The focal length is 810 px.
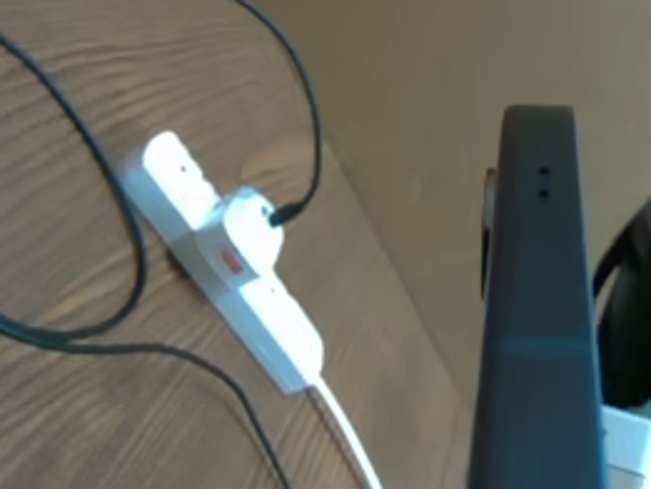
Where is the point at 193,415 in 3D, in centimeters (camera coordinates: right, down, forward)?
(-7.8, 10.5, 51.3)

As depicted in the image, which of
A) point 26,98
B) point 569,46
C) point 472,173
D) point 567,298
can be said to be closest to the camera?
point 567,298

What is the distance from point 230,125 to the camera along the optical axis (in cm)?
73.9

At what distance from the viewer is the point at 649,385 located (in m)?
0.24

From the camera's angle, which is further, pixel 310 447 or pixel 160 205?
pixel 310 447

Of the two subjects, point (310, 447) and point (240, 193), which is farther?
point (310, 447)

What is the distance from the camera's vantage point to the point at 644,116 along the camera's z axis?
857mm

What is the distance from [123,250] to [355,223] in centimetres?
42.9

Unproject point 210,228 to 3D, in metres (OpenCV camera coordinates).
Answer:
(-0.071, -0.010, 0.549)

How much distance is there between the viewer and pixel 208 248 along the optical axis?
1.815 ft

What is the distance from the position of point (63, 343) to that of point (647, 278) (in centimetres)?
31.2

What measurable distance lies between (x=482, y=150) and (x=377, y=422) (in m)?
0.35

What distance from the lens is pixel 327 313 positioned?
757mm

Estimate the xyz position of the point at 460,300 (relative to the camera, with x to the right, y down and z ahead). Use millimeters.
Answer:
(165, 68, 978)

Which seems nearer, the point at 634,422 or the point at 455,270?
the point at 634,422

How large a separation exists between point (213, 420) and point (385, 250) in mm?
482

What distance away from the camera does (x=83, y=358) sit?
0.46 m

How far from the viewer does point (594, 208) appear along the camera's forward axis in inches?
35.42

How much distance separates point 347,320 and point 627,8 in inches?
17.36

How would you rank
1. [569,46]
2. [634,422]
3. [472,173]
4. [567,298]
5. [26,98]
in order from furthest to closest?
[472,173] → [569,46] → [26,98] → [634,422] → [567,298]

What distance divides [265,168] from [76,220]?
288mm

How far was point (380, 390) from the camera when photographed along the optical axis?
0.79 meters

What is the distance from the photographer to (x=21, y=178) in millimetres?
474
